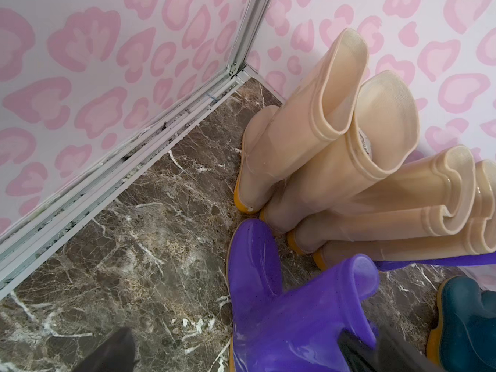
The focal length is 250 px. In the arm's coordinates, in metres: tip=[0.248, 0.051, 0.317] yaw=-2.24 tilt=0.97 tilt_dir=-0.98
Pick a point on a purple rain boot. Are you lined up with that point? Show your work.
Purple rain boot: at (289, 371)
Spot straight below the gripper: (165, 328)
Offset right in the image ≈ 0.088 m
Offset up in the image ≈ -0.030 m
Image right, in the arm's axes = (cos(yaw), sin(yaw)) = (cos(-2.24), sin(-2.24)) = (-0.620, -0.784)
Image up, in the arm's axes = (-sin(yaw), cos(yaw)) = (0.784, -0.620)
Move = offset right · image right + offset up · image up = 0.088 · (-0.620, -0.784) + (-0.030) · (0.784, -0.620) = (-0.078, -0.050) m
Target = tip + move = (0.248, 0.051) + (-0.078, -0.050) = (0.170, 0.001) m
Distance to move = √((-0.078)² + (-0.050)²) = 0.093 m
Lined up (within 0.02 m)? 0.093 ≥ 0.02, so no
